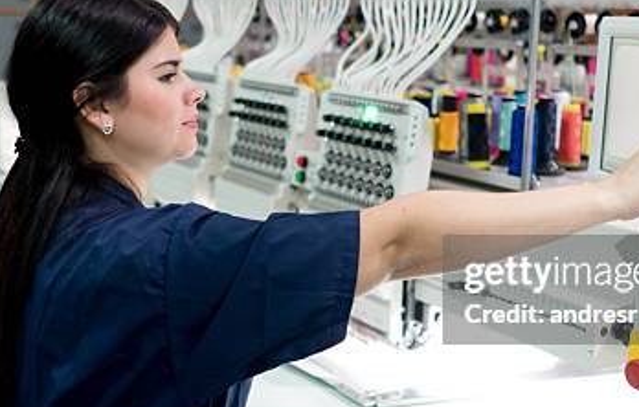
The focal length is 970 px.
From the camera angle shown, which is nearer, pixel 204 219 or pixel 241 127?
pixel 204 219

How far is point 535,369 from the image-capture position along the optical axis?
2.18m

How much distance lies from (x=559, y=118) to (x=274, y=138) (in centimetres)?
71

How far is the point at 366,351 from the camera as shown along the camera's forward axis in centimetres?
219

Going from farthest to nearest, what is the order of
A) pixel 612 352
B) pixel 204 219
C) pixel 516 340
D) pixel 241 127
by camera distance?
pixel 241 127, pixel 516 340, pixel 612 352, pixel 204 219

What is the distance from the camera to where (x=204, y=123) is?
2.79m

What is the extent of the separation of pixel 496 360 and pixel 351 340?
13.2 inches

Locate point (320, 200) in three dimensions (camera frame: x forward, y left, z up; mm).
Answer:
(2306, -2, 7)

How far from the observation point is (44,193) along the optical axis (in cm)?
112

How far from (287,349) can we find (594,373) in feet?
4.48

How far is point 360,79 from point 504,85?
202 cm

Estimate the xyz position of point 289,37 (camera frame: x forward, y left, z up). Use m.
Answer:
(2.77, 0.09, 0.48)

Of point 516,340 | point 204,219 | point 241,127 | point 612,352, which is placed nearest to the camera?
point 204,219

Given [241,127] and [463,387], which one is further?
[241,127]

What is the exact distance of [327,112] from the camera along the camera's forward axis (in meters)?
2.25

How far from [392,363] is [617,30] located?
97cm

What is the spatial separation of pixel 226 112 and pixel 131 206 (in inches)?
63.9

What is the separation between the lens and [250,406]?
1.95 m

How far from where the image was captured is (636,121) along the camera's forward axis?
4.58 ft

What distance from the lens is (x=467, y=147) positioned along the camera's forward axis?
2263 millimetres

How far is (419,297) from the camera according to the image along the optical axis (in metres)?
2.09

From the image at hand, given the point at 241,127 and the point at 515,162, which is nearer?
the point at 515,162

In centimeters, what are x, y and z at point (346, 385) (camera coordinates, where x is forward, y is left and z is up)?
(200, -5, -37)
